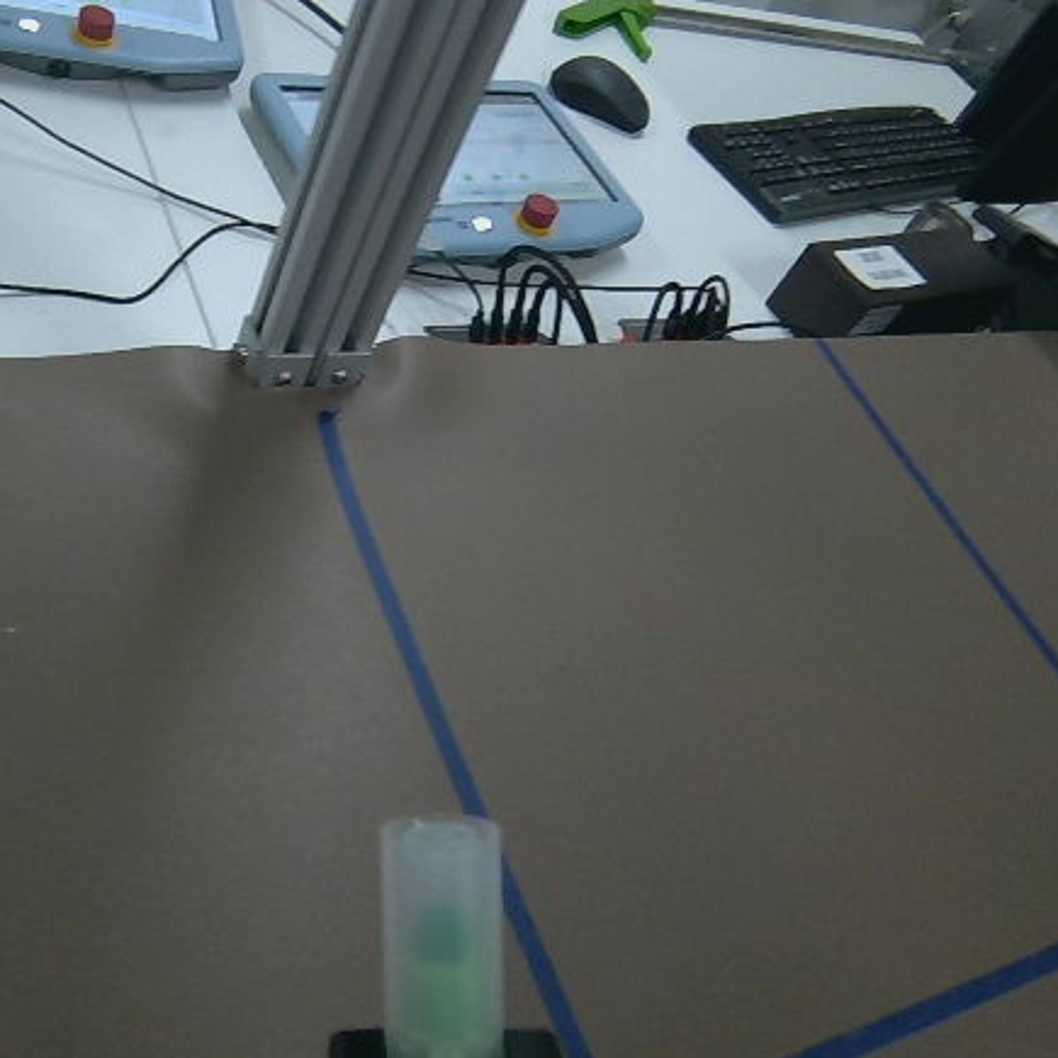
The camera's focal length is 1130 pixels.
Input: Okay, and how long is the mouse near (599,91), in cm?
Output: It measures roughly 10 centimetres.
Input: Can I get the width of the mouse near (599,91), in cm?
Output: That'd be about 6 centimetres.
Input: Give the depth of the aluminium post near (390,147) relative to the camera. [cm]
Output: I'd say 50 centimetres.
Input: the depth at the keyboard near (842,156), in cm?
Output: It's 121 centimetres away.
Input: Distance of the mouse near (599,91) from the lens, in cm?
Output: Close to 112 centimetres.
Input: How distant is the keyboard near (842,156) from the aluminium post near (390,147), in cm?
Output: About 90 centimetres apart.
